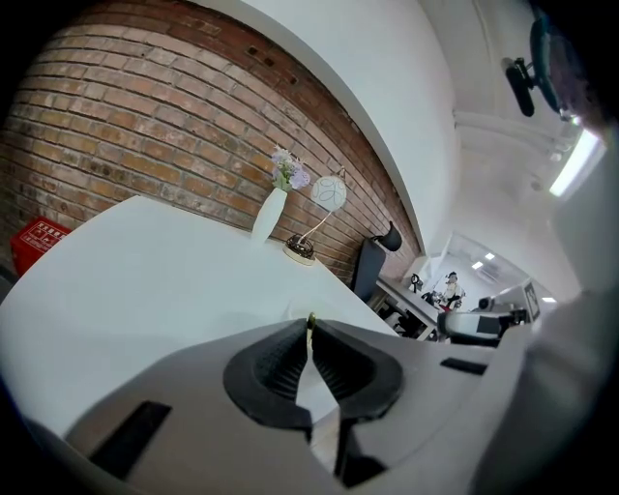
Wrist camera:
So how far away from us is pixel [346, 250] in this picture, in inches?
41.3
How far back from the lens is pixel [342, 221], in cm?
88.4
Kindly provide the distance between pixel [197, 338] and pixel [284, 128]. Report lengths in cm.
67.1
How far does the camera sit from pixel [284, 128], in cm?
47.2
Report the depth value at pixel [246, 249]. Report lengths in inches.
17.6
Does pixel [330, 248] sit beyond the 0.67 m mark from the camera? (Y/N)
Y
